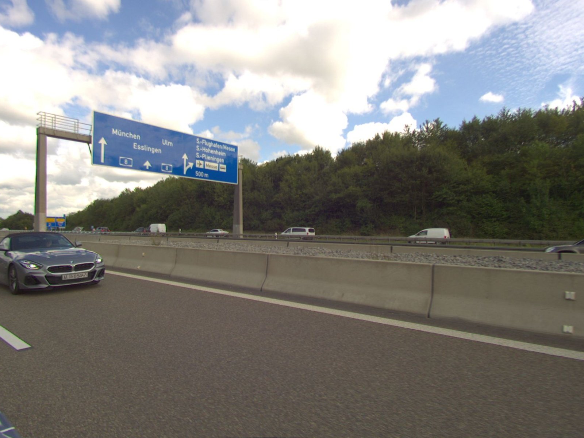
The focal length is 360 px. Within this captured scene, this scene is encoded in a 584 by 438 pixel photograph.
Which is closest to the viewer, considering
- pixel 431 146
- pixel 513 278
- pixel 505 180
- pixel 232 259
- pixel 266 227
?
pixel 513 278

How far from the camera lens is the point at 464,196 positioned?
49.2m

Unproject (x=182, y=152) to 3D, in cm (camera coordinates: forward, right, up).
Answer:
(3243, -999, 591)

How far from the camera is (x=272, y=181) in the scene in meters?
68.3

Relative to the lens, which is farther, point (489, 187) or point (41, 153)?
point (489, 187)

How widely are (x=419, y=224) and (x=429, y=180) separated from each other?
19.2 feet

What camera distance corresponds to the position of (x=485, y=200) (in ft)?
147

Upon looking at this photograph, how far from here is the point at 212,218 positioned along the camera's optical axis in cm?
7451

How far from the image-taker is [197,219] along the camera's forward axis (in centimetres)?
7840

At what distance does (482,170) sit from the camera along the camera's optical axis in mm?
50183

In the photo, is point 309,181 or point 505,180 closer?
point 505,180

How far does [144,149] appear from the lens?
2942 cm

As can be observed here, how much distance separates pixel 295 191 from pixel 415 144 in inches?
830

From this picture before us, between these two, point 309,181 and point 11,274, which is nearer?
point 11,274

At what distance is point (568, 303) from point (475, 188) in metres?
46.8

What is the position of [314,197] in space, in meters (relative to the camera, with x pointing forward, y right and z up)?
(61.01, 3.68, 3.49)

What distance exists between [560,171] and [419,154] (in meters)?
15.9

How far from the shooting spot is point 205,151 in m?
34.5

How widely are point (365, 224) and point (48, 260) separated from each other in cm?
4615

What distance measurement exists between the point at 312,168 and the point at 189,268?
60394 mm

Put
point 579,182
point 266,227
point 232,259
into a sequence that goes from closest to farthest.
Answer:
point 232,259, point 579,182, point 266,227

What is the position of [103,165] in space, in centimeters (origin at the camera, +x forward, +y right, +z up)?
(2670, -1434, 391)

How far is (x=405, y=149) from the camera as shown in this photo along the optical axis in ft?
200
